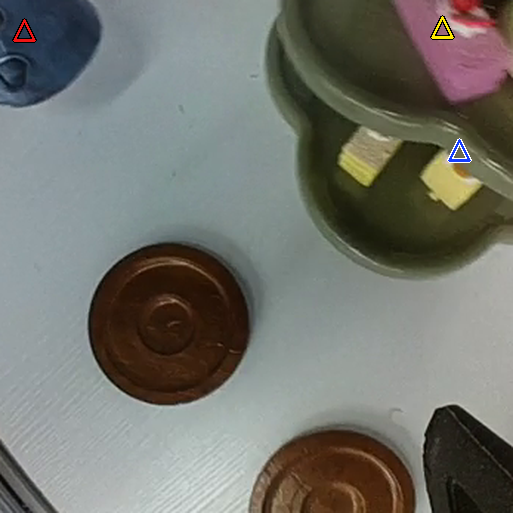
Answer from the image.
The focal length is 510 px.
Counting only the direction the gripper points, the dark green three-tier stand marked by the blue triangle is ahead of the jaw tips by 0.135m.
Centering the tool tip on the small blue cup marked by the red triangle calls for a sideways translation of 0.106m left.
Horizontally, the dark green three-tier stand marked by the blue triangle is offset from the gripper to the right.
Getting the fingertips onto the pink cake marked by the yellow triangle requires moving 0.103m right, 0.063m up and 0.149m forward.
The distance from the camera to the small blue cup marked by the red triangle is 0.270m.
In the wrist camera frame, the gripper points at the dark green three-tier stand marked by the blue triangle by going up.
